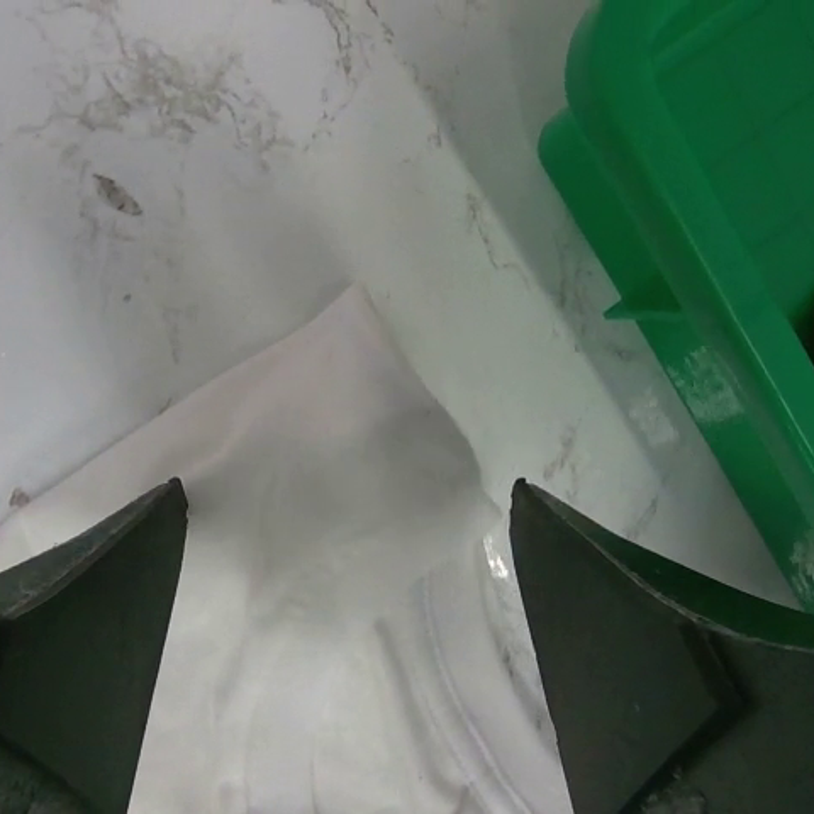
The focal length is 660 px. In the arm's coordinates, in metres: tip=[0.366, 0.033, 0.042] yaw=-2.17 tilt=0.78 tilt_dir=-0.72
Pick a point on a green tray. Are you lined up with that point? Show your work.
Green tray: pixel (721, 153)
Spot straight below the gripper: (333, 475)
Error right in the picture ≈ 0.109 m
Error up in the picture ≈ 0.087 m
Picture right, in the arm's axes = (cos(yaw), sin(yaw)) = (cos(-2.17), sin(-2.17)) = (-0.564, -0.826)
Picture up, in the arm's axes = (-sin(yaw), cos(yaw)) = (0.826, -0.564)
Move = error right × picture right + error up × picture up = 0.109 × (-0.564, -0.826) + 0.087 × (0.826, -0.564) = (0.010, -0.139) m
Goal = tip + move = (0.366, 0.033) + (0.010, -0.139) = (0.376, -0.106) m
Length of the move = √(0.010² + (-0.139)²) = 0.139 m
Lined up (within 0.02 m)? 0.139 ≥ 0.02, so no
